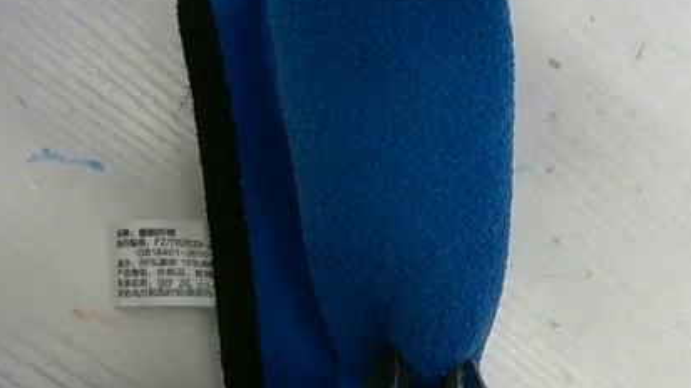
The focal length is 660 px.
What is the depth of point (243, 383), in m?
0.158
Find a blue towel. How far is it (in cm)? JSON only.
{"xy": [363, 30], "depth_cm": 12.8}
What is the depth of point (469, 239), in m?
0.132
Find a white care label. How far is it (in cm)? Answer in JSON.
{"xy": [163, 256], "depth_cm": 15.9}
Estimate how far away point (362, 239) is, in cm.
13.1
